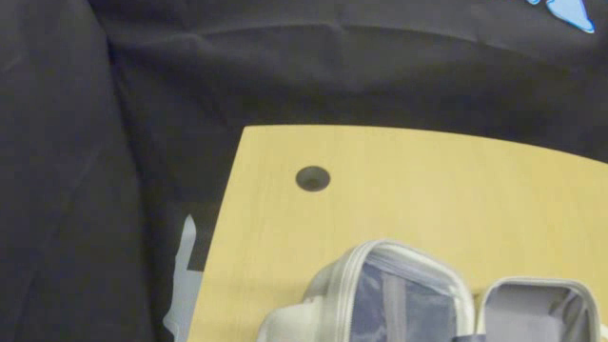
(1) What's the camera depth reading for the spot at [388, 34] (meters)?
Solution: 0.691 m
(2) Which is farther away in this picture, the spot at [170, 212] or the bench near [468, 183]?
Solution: the spot at [170, 212]
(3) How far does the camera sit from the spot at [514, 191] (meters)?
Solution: 0.497 m
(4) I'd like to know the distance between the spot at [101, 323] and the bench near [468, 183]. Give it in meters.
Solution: 0.978 m
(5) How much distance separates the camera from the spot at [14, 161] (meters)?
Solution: 0.431 m
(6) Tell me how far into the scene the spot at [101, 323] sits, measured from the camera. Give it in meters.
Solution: 0.599 m
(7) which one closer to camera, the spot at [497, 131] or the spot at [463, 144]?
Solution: the spot at [463, 144]
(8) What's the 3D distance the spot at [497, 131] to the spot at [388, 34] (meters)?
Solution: 0.467 m
